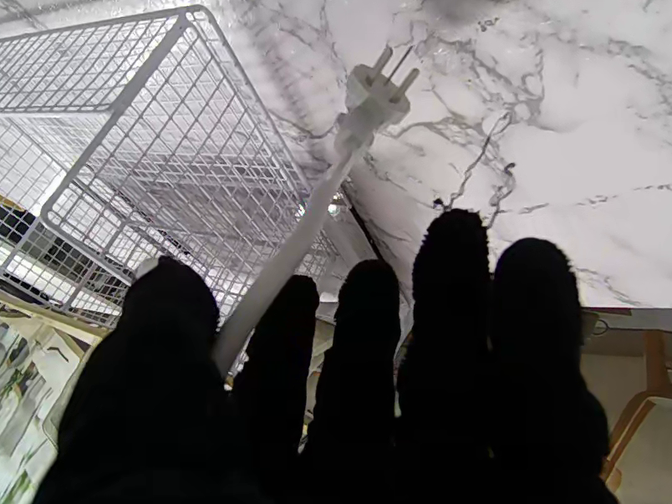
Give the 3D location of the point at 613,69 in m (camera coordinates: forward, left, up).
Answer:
(0.216, -0.127, 0.083)

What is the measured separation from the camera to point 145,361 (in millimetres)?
68

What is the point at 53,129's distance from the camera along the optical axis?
0.493 meters

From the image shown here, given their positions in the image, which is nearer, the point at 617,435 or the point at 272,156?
the point at 272,156

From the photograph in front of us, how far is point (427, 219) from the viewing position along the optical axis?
0.380 meters

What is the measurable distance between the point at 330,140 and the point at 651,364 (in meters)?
0.533

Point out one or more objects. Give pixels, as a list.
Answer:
- two-pin plug (378,99)
- mesh drawer (80,145)
- thick white cord (297,246)

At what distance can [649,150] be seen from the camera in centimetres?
24.4

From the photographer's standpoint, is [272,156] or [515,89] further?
[272,156]

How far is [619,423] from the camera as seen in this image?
0.542 meters

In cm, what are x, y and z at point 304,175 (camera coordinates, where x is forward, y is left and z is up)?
(39.0, 2.7, 6.3)

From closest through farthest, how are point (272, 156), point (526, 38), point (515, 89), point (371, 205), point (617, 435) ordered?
point (526, 38) → point (515, 89) → point (272, 156) → point (371, 205) → point (617, 435)

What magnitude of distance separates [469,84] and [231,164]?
0.235 m

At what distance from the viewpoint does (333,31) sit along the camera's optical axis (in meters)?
0.257

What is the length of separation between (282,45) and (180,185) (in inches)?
10.62

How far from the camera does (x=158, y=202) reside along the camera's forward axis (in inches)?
22.28

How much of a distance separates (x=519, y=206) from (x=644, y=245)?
0.084 metres

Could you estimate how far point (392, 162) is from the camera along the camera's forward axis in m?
0.335
